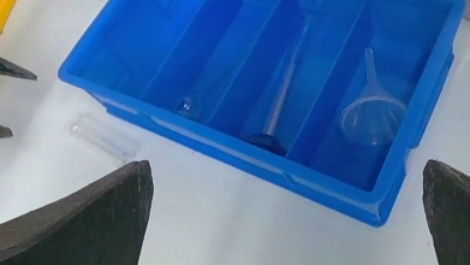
Determine if the blue divided tray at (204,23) is positioned left of the end effector. Return a boolean.
=> True
Horizontally speaking, is the small funnel at (370,122) right of the tool tip? Return a boolean.
=> True
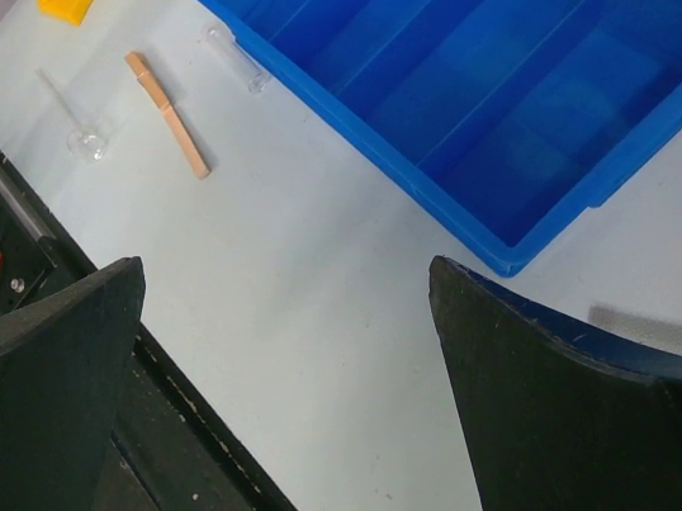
Determine if the wooden stick at (135,60) is positioned left of the end effector. Return a boolean.
=> True
Horizontally speaking, is the blue divided tray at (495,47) right of the tool tip? Return a boolean.
=> True
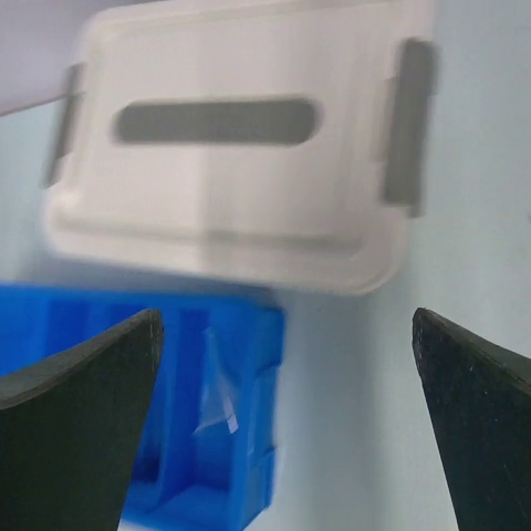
Determine if the grey latch at (418,54) is positioned left of the end effector. Return a boolean.
=> False
Horizontally speaking, is the blue divided tray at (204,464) right of the tool tip? Return a boolean.
=> False
